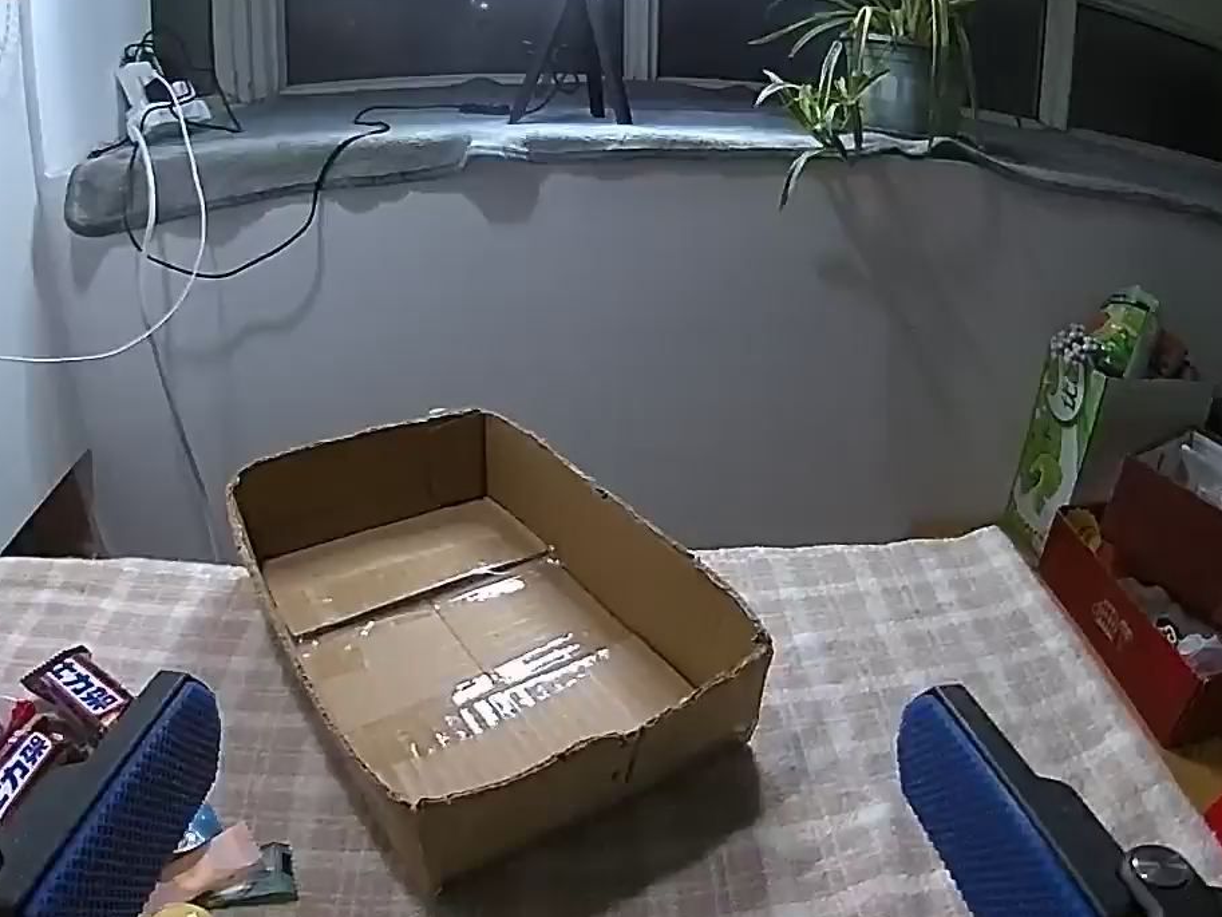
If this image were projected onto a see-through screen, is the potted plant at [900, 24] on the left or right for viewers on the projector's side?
Right.
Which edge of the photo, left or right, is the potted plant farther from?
Left.
